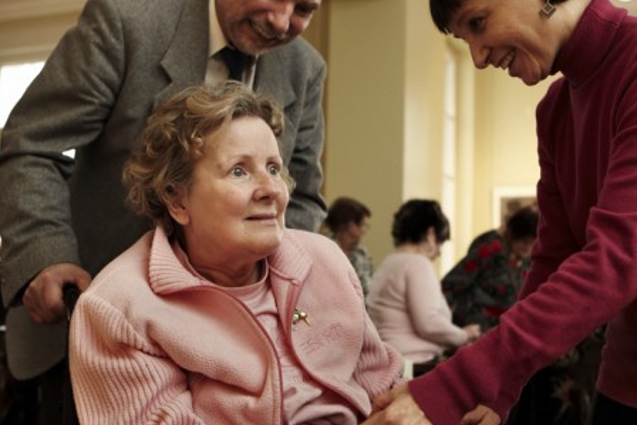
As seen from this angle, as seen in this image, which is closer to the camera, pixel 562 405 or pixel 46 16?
pixel 562 405

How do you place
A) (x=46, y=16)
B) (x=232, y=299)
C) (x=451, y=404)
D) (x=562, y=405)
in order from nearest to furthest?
1. (x=451, y=404)
2. (x=232, y=299)
3. (x=562, y=405)
4. (x=46, y=16)

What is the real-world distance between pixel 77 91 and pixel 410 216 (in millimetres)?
2718

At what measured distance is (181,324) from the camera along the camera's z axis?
1.31 meters

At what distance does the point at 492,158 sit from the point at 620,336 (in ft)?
23.2

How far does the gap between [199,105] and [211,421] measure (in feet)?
1.69

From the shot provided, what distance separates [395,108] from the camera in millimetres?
6134

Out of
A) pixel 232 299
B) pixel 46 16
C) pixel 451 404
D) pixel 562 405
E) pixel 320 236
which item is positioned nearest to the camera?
pixel 451 404

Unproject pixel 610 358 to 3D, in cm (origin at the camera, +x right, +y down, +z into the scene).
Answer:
(50, 25, 146)

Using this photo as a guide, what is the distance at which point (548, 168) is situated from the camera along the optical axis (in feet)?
5.27

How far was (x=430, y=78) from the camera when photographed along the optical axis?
22.0ft

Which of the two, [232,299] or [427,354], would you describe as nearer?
[232,299]

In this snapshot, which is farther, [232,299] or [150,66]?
[150,66]

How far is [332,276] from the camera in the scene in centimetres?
153

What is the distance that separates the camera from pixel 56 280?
4.75ft

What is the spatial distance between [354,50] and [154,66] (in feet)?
15.4

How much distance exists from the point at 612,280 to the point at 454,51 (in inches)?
284

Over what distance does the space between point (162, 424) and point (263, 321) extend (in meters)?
0.27

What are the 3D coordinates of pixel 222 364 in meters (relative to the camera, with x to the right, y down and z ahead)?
(-0.14, 0.23, 1.30)

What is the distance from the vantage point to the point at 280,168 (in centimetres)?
152

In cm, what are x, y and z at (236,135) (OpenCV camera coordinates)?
(-14, -13, 145)

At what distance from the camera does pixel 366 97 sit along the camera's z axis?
6238mm

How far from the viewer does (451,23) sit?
1.42 metres
